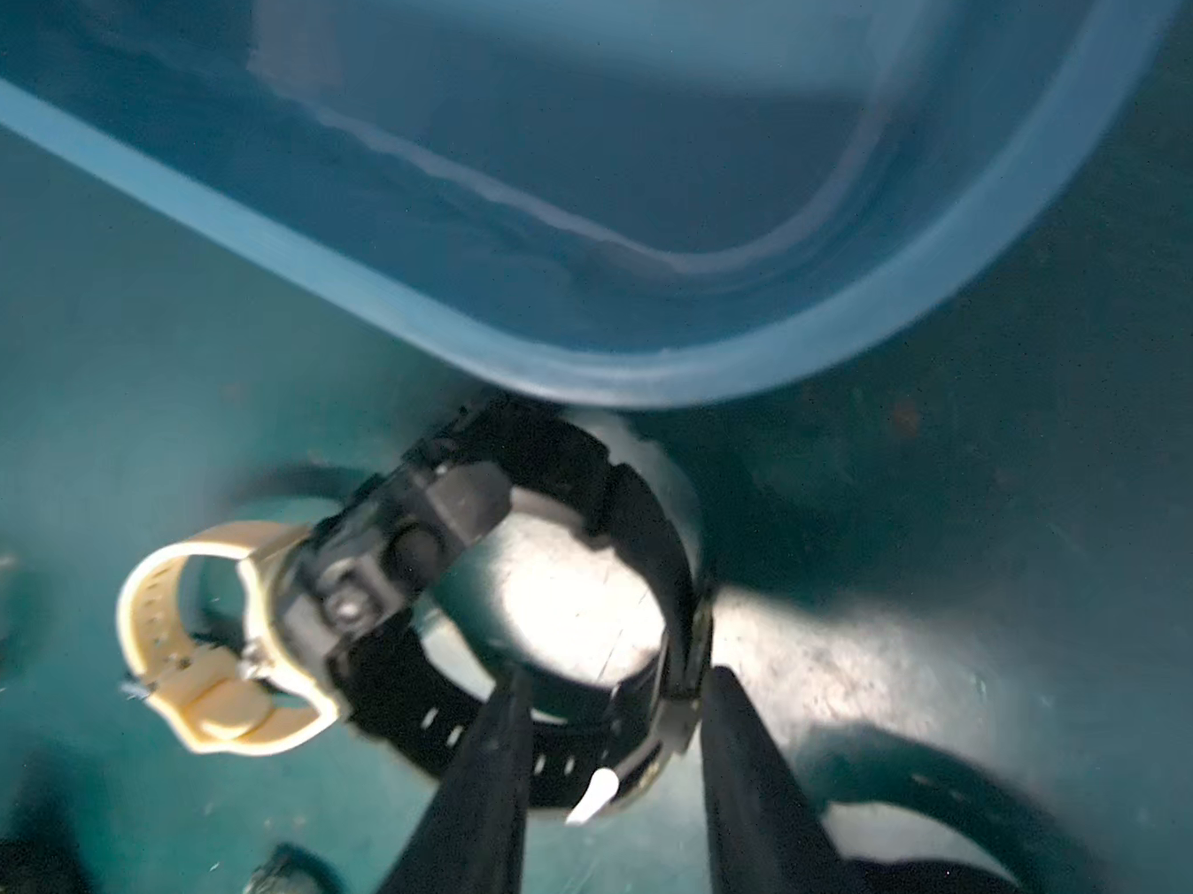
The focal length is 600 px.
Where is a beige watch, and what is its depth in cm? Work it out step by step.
Pixel: (205, 692)
Edge pixels: (204, 531), (247, 754)
Size in pixels = √((247 - 204)² + (754 - 531)²) = 227 px
True size ≈ 5.5 cm
Distance from the camera = focal length · true size / size in pixels = 600 · 5.5 / 227 = 14.5 cm
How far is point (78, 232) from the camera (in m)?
0.17
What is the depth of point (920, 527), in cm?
11.8
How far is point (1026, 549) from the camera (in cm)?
11.4
